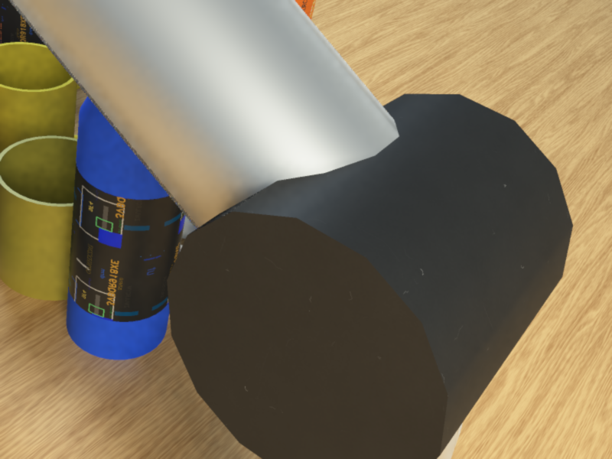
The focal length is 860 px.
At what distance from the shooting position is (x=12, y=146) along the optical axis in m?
0.649

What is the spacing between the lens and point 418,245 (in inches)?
10.00

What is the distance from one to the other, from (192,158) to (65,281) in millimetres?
402

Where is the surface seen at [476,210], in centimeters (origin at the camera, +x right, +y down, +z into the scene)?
(5.6, -0.6, 27.9)

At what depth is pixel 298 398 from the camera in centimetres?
28.1

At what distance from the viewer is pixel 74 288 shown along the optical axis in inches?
23.86

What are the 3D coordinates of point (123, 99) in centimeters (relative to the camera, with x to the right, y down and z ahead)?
(-6.2, -4.4, 29.1)

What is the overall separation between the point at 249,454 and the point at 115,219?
18.7 centimetres

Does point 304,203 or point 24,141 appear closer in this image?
point 304,203

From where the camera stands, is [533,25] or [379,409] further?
[533,25]

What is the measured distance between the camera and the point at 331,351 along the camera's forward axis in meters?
0.263

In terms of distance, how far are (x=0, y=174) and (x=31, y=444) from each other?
0.671ft

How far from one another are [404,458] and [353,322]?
49 mm

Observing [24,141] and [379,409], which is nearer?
[379,409]

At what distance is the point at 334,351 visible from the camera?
0.859 feet

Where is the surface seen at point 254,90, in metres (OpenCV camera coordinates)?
(-0.017, -0.045, 0.277)

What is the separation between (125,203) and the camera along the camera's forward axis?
541mm

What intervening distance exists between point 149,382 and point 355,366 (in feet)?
1.278

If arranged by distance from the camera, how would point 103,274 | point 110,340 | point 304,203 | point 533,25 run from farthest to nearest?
point 533,25 > point 110,340 > point 103,274 > point 304,203

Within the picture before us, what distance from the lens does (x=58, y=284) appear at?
2.144 feet

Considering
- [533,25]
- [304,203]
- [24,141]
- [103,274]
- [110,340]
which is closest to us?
[304,203]

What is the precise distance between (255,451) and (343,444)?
42 millimetres

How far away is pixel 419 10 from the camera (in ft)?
4.187
